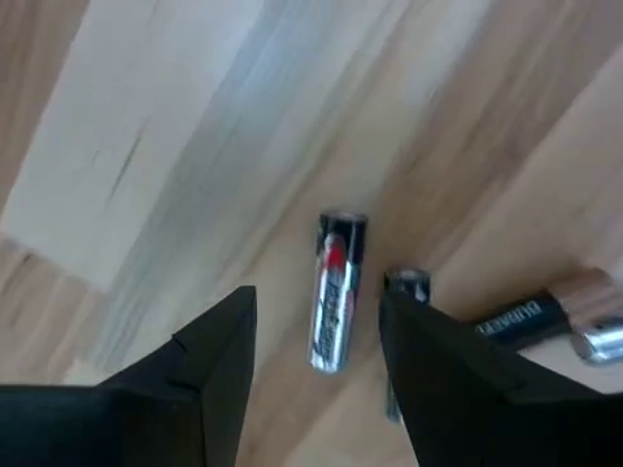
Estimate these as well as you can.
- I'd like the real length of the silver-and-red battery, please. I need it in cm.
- Roughly 5.2 cm at its longest.
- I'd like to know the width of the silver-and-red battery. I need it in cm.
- Approximately 1.2 cm.
